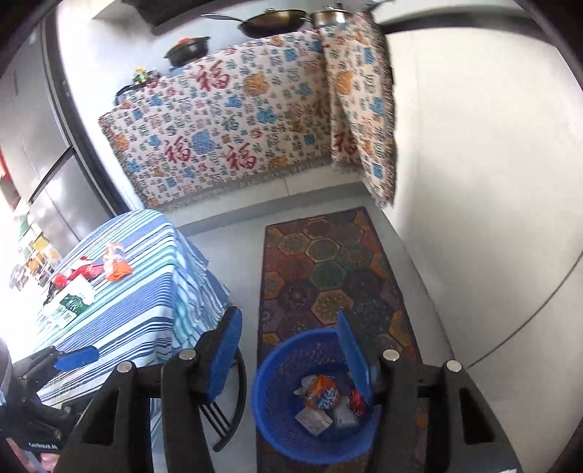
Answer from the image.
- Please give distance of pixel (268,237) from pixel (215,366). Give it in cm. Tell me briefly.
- 94 centimetres
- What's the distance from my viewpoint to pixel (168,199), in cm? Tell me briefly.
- Around 93 centimetres.
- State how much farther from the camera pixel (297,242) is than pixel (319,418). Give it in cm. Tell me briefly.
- 51 centimetres farther.
